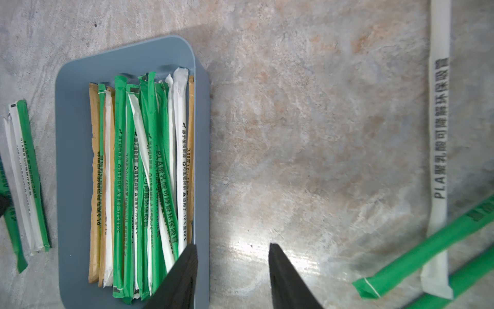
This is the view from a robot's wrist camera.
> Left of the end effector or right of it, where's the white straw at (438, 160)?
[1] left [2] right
2
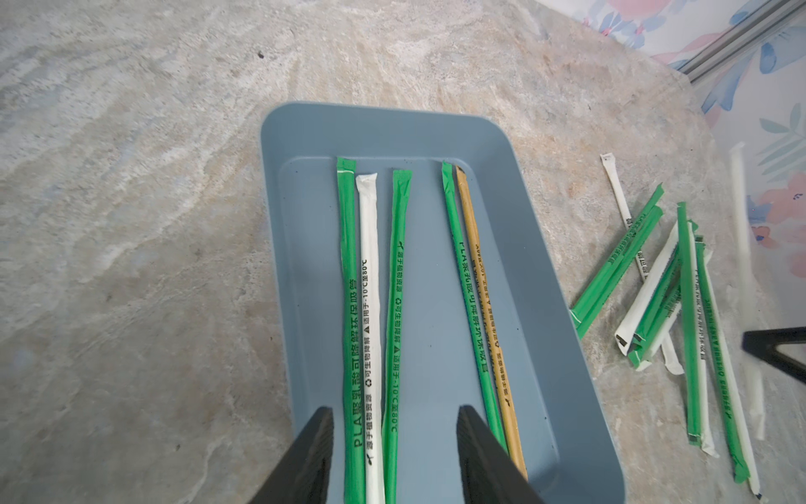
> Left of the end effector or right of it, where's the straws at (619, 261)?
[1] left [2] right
2
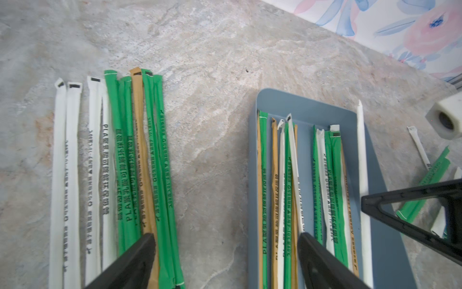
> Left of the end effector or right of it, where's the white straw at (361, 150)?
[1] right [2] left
1
